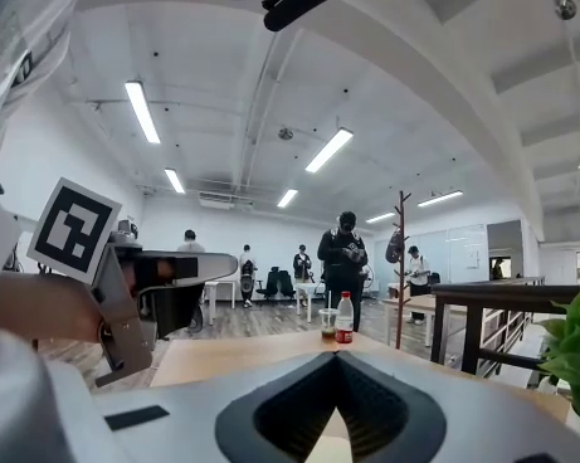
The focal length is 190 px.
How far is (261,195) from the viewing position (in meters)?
5.862

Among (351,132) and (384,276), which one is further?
(384,276)

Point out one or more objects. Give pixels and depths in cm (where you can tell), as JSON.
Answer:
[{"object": "red-capped bottle", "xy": [344, 316], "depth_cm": 59.7}, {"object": "bread", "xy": [316, 462]}]

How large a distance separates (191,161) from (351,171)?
3793 mm

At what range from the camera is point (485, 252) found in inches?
122.09

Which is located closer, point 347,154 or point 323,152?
point 323,152

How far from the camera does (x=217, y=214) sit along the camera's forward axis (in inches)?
225.50

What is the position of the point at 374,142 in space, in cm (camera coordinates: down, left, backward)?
(-183.2, -159.4, -344.5)

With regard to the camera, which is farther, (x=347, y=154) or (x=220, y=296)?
(x=220, y=296)

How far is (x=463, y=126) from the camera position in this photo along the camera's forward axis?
0.962m

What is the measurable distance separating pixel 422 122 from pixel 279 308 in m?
5.200

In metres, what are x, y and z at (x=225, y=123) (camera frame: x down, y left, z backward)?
(-1.853, 1.157, -3.196)

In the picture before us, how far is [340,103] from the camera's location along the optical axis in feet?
8.888

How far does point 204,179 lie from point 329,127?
3.551m

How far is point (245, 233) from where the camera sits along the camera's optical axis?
18.993ft

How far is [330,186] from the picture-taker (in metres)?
5.447

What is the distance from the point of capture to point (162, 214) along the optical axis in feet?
17.757

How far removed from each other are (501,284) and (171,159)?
5.386 m
